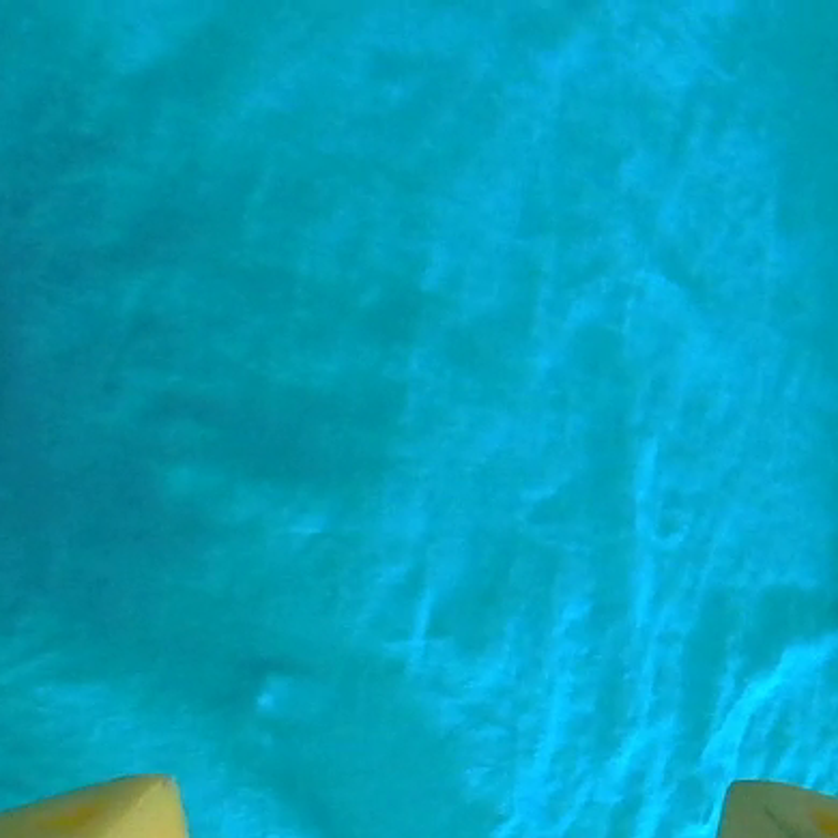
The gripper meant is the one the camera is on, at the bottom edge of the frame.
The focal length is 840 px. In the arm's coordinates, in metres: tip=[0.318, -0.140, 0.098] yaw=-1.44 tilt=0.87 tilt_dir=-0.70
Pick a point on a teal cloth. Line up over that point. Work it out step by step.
Teal cloth: at (398, 424)
Spot straight below the gripper: (163, 719)
Offset right in the image ~ 0.054 m
Offset up in the image ~ 0.061 m
Image right, in the arm's axes = (cos(yaw), sin(yaw)) = (cos(-1.44), sin(-1.44)) = (0.130, -0.991)
Image up, in the arm's axes = (-sin(yaw), cos(yaw)) = (0.991, 0.130)
Move = offset right * image right + offset up * image up = 0.054 * (0.130, -0.991) + 0.061 * (0.991, 0.130) = (0.067, -0.046) m
Goal = tip + move = (0.318, -0.140) + (0.067, -0.046) = (0.385, -0.186) m
Length of the move = sqrt(0.067**2 + (-0.046)**2) = 0.081 m
Already lined up (within 0.02 m)? 0.081 >= 0.02, so no
